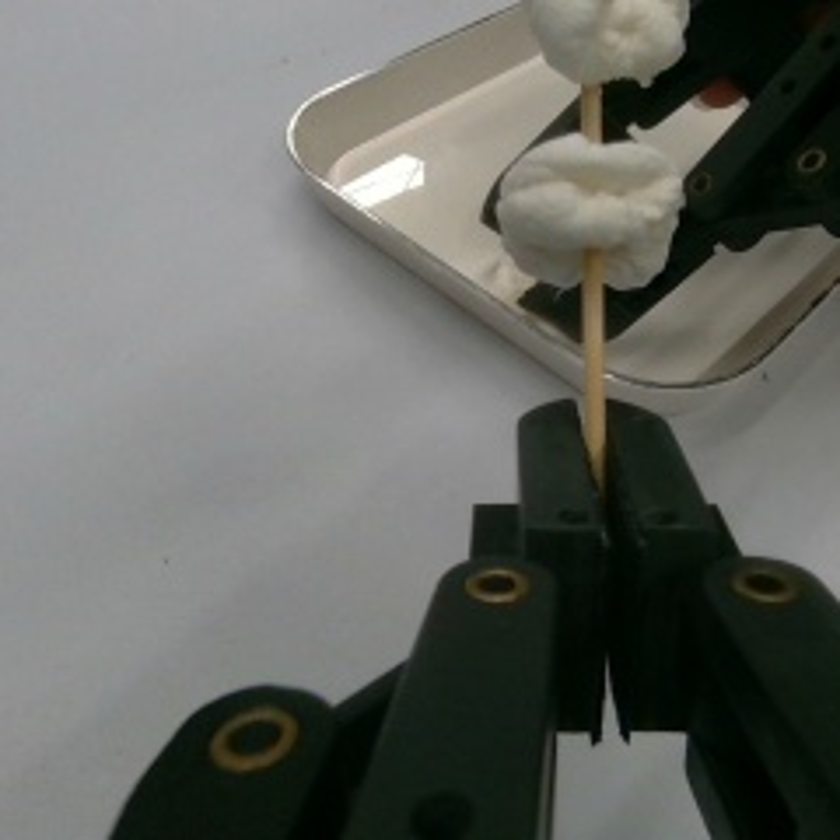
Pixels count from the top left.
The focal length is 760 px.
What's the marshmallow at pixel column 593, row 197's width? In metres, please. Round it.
0.02
